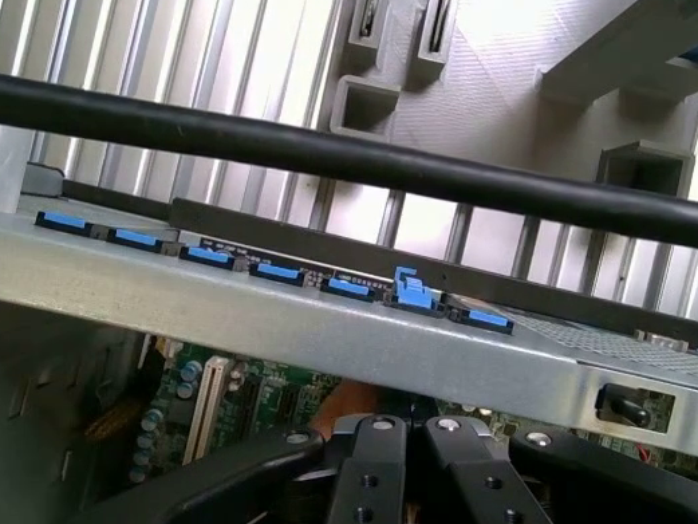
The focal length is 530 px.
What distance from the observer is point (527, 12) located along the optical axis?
28.9cm

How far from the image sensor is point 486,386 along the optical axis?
128 mm

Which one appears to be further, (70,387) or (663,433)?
(70,387)

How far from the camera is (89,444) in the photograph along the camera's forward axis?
0.806 ft

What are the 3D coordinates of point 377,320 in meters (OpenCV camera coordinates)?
(0.007, 0.014, 0.126)

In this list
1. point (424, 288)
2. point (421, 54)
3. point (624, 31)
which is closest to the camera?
point (424, 288)

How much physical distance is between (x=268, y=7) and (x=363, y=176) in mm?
218

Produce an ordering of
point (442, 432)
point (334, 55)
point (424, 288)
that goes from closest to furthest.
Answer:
1. point (442, 432)
2. point (424, 288)
3. point (334, 55)

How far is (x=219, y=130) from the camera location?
112 millimetres

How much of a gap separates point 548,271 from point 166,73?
0.242 meters

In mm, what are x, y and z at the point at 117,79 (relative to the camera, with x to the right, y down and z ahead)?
(-127, -100, 289)

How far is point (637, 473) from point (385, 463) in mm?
46

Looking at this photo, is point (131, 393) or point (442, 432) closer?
point (442, 432)

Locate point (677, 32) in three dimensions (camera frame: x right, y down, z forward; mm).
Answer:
(118, -82, 183)

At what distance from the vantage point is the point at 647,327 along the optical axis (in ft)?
0.924

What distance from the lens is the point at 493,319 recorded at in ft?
0.492

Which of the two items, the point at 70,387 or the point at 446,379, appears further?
the point at 70,387

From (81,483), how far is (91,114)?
0.663 feet

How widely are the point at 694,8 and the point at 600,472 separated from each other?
151 mm

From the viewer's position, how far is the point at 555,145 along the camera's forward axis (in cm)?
29.0

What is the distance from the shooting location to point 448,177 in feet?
0.374

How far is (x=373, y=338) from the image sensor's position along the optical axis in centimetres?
12.7

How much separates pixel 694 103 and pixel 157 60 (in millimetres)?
305
